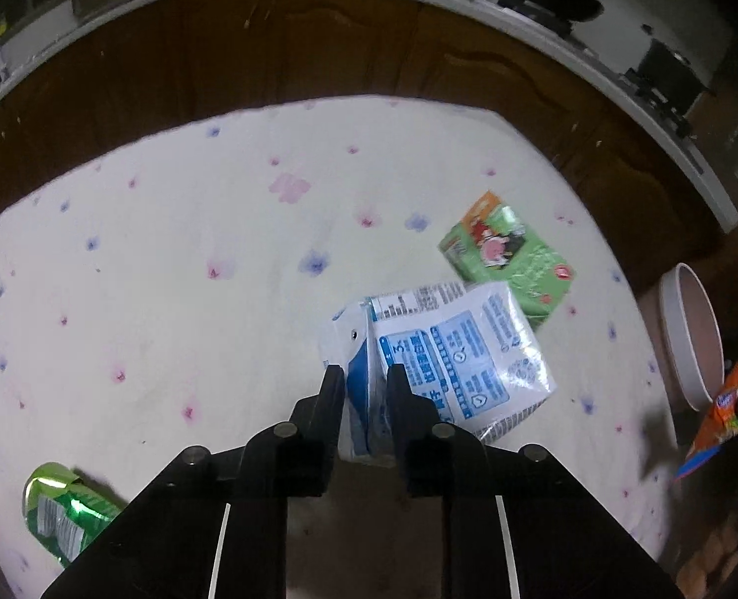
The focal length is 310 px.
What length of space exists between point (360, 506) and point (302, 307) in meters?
0.109

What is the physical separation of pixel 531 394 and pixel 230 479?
0.127m

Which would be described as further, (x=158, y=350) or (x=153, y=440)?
(x=158, y=350)

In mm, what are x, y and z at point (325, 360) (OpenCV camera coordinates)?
(-21, 30, 147)

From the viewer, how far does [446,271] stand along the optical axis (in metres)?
0.189

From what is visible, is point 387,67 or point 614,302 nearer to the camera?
point 614,302

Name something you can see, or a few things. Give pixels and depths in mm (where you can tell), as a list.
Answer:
- flowered tablecloth [179, 269]: 157 mm
- green packet [508, 259]: 177 mm
- crushed green can [61, 511]
- blue-and-white carton [456, 357]: 130 mm

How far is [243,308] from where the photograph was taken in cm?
15.6

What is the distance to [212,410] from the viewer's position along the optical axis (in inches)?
5.13

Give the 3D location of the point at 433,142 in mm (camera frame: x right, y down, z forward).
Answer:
(59, -142, 246)

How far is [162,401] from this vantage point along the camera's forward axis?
0.412 ft

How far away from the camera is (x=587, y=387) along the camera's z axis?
0.562 ft

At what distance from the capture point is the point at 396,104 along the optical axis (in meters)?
0.266

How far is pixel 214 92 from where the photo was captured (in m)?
0.832

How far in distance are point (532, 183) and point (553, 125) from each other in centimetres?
46.6

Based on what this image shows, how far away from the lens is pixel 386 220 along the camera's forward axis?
19.8 centimetres

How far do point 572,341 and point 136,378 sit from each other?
28.2 centimetres

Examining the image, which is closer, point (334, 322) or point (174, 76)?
point (334, 322)
